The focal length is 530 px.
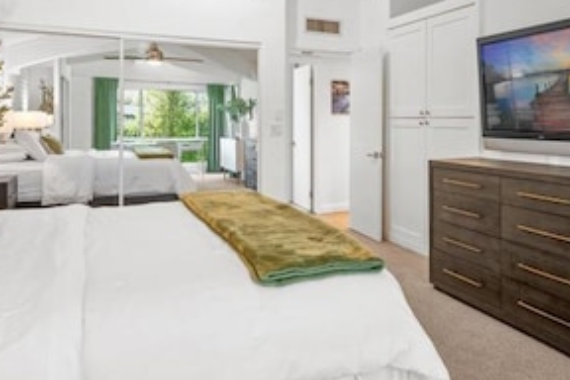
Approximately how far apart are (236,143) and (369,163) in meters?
1.34

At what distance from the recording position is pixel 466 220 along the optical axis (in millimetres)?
3454

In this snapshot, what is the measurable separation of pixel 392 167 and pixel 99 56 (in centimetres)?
279

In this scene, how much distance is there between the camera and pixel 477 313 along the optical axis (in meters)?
3.38

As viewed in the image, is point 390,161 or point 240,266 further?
point 390,161

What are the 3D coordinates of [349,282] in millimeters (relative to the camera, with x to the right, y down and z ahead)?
(226, 296, 1792)

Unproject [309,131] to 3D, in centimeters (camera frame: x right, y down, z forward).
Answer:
(36, -77, 692)

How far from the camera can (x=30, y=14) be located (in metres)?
4.71

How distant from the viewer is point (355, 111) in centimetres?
572

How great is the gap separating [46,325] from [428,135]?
366 centimetres

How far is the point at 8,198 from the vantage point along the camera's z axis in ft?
14.4

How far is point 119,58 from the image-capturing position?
16.3 ft

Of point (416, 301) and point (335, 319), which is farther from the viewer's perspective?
point (416, 301)

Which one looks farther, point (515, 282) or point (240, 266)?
point (515, 282)

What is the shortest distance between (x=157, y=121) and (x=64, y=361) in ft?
12.3

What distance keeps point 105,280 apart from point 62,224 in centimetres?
96

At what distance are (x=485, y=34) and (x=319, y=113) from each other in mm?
3295

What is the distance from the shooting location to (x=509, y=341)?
115 inches

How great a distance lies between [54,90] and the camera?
4.91 meters

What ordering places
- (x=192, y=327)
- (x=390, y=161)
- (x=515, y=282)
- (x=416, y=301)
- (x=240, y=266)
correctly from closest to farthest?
(x=192, y=327)
(x=240, y=266)
(x=515, y=282)
(x=416, y=301)
(x=390, y=161)

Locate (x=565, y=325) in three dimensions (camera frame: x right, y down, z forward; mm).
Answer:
(1488, 731, 2662)

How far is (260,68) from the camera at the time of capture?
210 inches

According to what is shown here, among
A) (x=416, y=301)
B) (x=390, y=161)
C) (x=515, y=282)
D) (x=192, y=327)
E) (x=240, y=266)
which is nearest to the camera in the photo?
(x=192, y=327)
